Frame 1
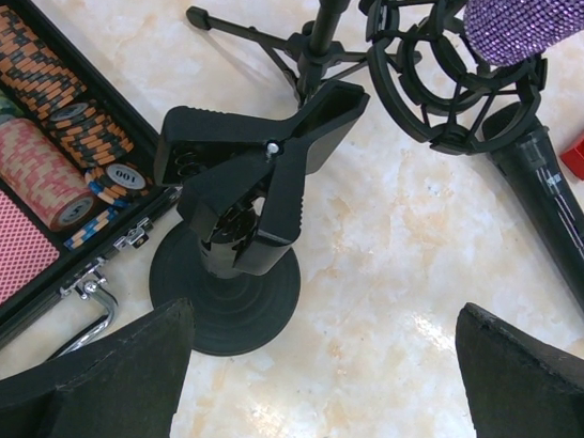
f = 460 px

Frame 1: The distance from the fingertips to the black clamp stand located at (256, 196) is 0.043 m.
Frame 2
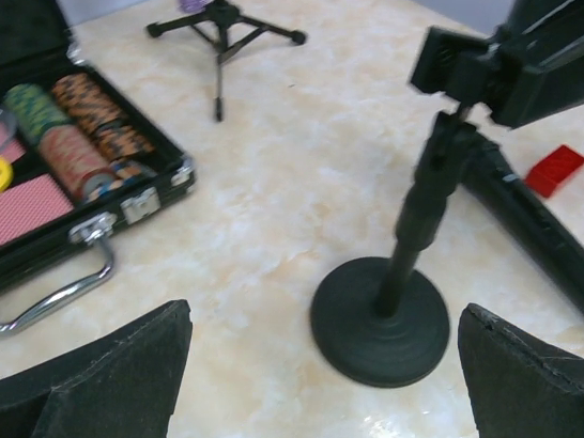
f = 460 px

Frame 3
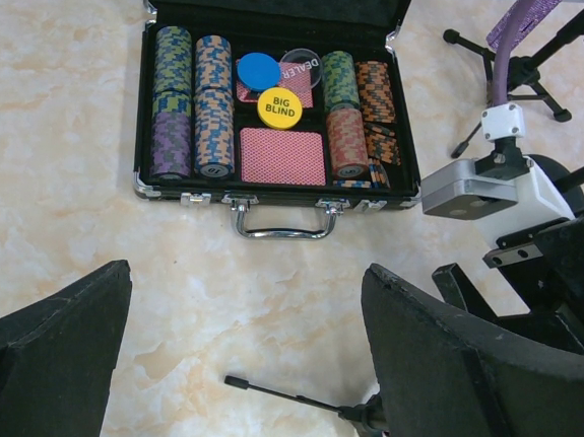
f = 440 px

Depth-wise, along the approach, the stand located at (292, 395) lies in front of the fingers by 0.050 m.
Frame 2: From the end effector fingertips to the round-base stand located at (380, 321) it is 0.207 m.
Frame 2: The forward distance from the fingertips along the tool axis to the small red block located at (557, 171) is 0.284 m.
